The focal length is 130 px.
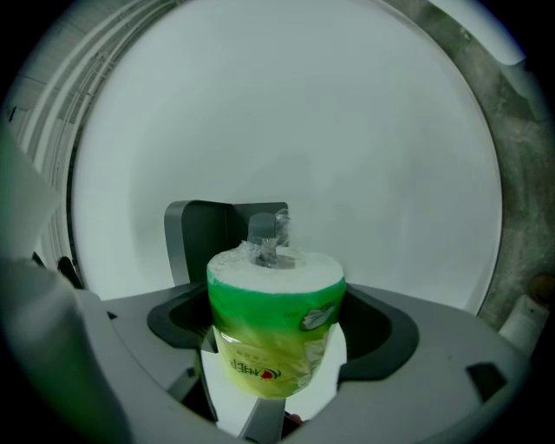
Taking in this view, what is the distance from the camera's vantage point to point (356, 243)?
0.16 metres

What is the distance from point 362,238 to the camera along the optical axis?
0.16m

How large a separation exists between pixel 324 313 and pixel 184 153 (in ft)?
0.88

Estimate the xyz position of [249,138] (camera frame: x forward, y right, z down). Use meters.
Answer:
(0.169, -0.034, -0.114)

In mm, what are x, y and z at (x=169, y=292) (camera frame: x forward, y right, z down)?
(48, -50, 37)

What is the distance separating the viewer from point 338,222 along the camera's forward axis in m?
0.17

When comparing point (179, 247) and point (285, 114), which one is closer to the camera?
point (179, 247)

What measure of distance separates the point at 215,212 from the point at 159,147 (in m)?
0.21

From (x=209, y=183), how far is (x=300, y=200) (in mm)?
136

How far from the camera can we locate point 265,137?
6.56 inches

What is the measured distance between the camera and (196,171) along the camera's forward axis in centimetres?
18.3

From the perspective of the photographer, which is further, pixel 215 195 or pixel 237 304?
pixel 215 195

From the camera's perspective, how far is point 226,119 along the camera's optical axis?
17.0 centimetres

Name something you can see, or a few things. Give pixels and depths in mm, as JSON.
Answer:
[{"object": "roll", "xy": [276, 321], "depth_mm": 46}]

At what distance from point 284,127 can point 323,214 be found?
13.5 centimetres

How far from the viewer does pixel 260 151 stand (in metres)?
0.17

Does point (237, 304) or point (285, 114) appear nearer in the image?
point (237, 304)

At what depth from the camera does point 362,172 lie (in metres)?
0.16
